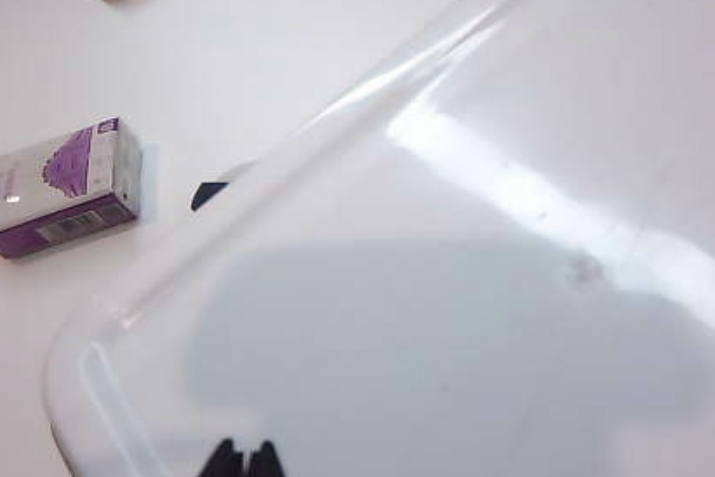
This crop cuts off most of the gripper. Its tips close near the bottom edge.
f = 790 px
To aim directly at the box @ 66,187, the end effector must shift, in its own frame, down.
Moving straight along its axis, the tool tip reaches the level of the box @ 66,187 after 25.9 cm.
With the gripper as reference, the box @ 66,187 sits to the left.
